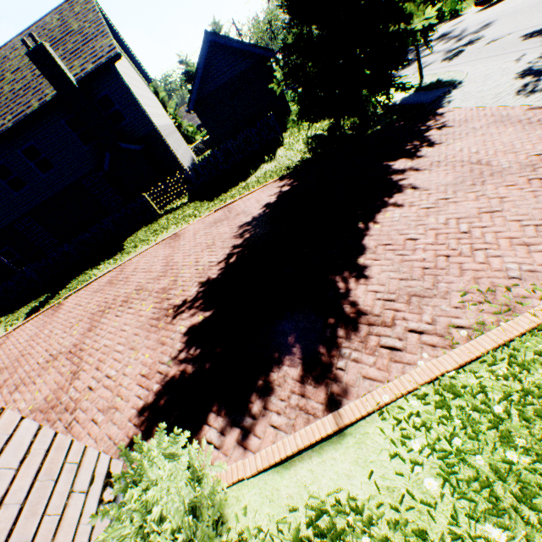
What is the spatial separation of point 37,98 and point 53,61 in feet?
7.79

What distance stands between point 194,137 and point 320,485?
43.4 m

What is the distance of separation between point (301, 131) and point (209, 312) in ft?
42.3

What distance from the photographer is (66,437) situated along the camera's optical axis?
299 centimetres

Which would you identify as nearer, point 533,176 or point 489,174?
point 533,176

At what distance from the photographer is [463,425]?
256cm

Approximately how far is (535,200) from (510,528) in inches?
198

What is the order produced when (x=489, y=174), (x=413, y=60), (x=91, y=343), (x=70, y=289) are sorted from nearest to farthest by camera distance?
(x=489, y=174) < (x=91, y=343) < (x=70, y=289) < (x=413, y=60)

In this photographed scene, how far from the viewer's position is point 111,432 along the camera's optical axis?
4.40m

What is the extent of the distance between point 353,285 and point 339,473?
277cm

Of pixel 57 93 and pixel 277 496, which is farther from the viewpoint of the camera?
pixel 57 93

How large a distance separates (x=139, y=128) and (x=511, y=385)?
18.8 m

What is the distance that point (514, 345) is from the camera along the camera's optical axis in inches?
118

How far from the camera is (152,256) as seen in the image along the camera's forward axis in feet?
34.7

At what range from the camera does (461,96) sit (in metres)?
10.7

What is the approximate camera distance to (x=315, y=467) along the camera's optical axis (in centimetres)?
284

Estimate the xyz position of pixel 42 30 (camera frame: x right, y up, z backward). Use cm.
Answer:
(-1330, 1399, -1579)

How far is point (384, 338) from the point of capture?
3.68 meters

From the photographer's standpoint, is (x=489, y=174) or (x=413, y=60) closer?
(x=489, y=174)

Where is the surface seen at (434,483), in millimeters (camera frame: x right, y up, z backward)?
(1398, -1810, -2312)

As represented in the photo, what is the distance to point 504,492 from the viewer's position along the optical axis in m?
2.13

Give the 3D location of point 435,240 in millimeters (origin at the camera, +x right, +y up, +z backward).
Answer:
(2932, 535, -4824)

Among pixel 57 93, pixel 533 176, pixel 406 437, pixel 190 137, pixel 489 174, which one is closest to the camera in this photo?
pixel 406 437
